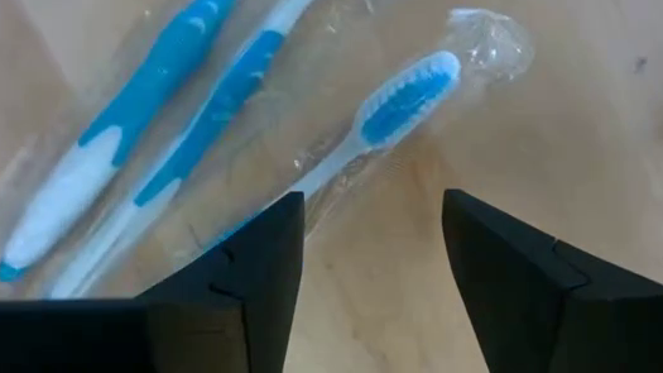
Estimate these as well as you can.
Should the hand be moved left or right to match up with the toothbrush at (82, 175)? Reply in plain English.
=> Left, as far as I can tell.
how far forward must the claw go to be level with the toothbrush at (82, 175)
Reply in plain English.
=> 1.3 cm.
